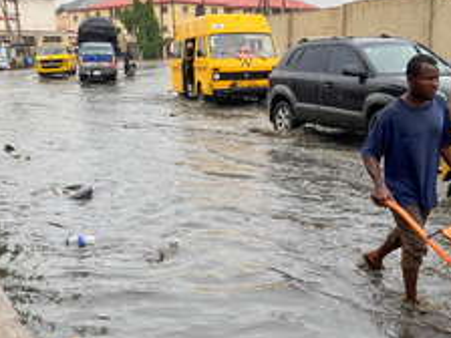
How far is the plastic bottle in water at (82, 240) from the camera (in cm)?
600.6
